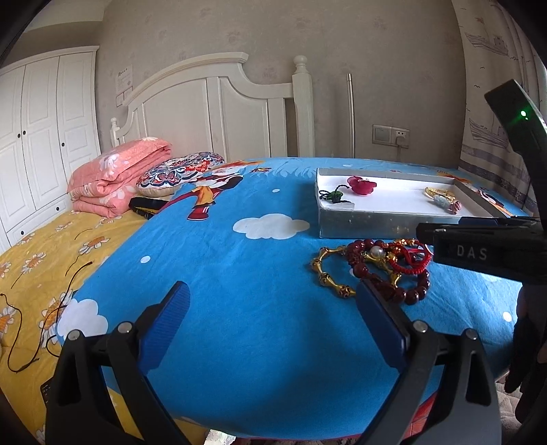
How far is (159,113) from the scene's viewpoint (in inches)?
40.85

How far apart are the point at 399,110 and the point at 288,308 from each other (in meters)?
0.956

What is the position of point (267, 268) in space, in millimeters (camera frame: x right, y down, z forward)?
(-4, 38, 184)

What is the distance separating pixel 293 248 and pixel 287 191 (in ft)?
0.534

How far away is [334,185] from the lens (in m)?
0.336

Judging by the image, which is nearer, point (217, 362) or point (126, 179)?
point (217, 362)

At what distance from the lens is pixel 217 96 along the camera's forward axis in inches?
34.99

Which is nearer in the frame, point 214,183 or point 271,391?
point 271,391

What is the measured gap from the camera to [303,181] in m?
0.395

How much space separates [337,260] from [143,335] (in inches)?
6.41

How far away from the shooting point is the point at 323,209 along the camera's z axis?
20.2cm

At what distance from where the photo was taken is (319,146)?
904 millimetres

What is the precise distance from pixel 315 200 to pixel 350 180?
0.072 m

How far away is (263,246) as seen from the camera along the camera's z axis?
0.702 feet

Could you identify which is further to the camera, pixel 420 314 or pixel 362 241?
pixel 362 241

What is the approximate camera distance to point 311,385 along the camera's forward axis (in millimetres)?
90

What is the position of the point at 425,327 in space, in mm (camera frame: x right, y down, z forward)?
(61, 41, 61)

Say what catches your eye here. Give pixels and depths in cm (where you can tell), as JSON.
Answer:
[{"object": "white headboard", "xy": [205, 113], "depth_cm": 95.3}, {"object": "gold link bracelet", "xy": [324, 274]}, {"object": "red braided cord bracelet", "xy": [410, 264]}, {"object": "dark red bead bracelet", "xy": [413, 288]}, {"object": "patterned cushion", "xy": [178, 173], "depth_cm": 66.5}, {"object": "folded pink quilt", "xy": [120, 178], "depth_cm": 79.0}]
